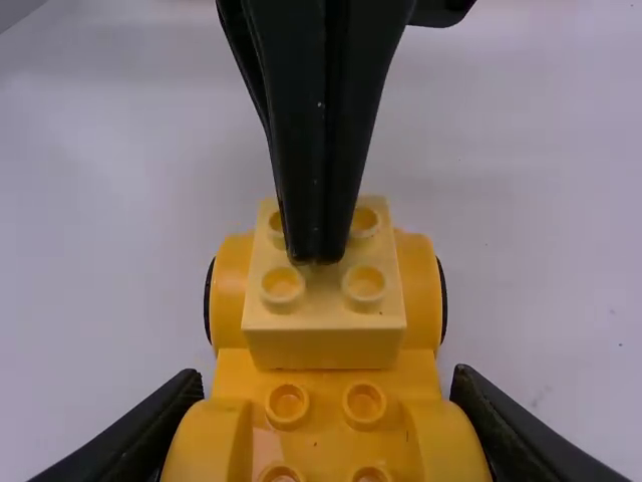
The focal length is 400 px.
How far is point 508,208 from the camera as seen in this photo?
153mm

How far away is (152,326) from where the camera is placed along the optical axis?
12.1 cm

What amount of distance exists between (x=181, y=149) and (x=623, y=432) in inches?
7.51

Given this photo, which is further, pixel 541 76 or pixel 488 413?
pixel 541 76

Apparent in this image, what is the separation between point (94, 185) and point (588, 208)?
0.203 m

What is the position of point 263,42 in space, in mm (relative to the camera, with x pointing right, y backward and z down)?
(-9, -57, -30)

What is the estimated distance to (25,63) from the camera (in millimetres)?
254

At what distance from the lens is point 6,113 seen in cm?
21.1

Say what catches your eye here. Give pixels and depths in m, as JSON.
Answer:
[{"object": "pale yellow block", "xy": [323, 344], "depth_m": 0.077}]

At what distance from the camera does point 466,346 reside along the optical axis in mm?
114

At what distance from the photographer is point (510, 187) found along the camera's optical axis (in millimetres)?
161

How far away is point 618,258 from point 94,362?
173 mm

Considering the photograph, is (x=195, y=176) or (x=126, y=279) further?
(x=195, y=176)

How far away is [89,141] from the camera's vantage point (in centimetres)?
19.2

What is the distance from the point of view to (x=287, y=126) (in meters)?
0.063

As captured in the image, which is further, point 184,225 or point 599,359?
point 184,225

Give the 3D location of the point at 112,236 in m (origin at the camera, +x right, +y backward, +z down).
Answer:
(-0.079, -0.148, -0.004)

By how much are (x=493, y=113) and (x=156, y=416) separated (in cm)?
20.0
